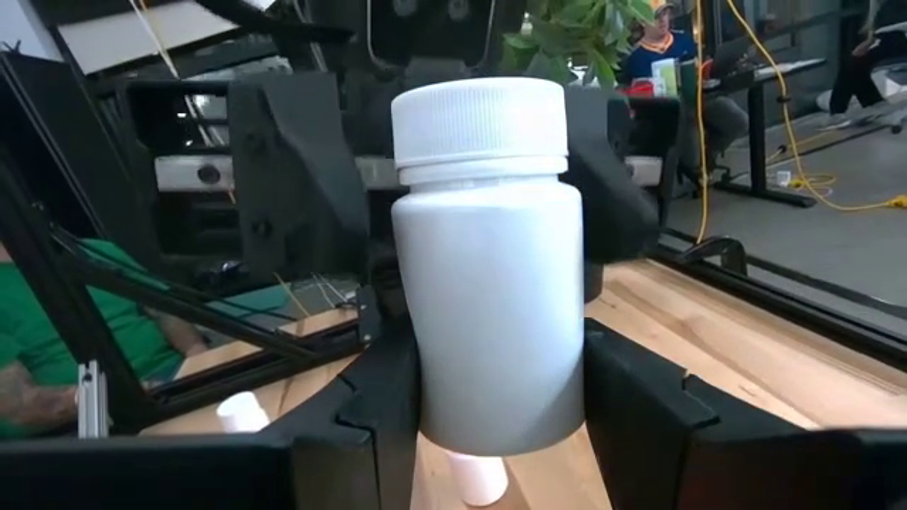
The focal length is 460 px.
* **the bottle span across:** 0.04 meters
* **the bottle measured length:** 0.07 meters
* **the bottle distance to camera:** 0.08 meters
